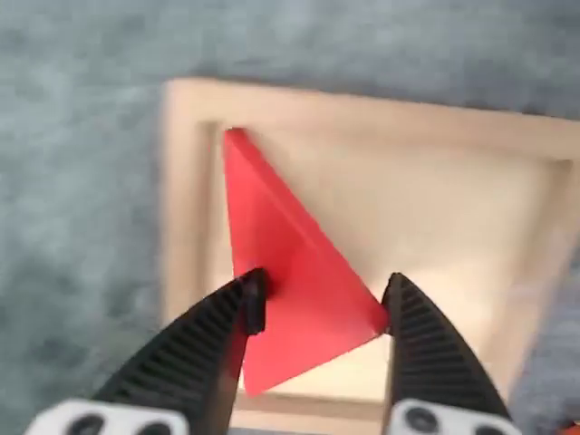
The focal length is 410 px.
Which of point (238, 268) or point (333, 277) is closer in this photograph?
point (333, 277)

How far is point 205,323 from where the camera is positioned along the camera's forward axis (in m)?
0.10

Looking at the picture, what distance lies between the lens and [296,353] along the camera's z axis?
0.13m

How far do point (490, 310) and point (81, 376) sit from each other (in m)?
0.16

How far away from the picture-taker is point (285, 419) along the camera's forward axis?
0.15 meters

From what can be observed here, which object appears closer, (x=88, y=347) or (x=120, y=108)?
(x=120, y=108)

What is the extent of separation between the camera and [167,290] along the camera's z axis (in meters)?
0.14

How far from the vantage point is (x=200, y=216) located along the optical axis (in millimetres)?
127

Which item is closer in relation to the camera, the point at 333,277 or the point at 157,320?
the point at 333,277

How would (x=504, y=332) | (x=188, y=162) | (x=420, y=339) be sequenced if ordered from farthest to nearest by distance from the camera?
(x=504, y=332) > (x=188, y=162) > (x=420, y=339)

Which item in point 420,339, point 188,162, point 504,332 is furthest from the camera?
point 504,332

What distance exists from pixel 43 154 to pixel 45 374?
9.4cm

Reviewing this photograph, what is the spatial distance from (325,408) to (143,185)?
105 millimetres

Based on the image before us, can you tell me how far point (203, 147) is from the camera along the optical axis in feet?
0.39

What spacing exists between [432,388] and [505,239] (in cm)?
6.8

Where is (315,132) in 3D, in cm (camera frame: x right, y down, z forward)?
(0.8, -2.2, 11.4)

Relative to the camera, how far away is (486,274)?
134 mm

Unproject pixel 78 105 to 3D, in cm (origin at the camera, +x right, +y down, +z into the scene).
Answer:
(-6.2, -3.2, 12.3)

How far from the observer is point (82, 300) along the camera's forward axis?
0.15 meters

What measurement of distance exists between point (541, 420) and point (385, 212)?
11.4 cm

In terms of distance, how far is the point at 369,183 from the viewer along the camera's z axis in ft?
0.40

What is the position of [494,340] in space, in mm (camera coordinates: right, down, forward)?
(73, 44, 144)
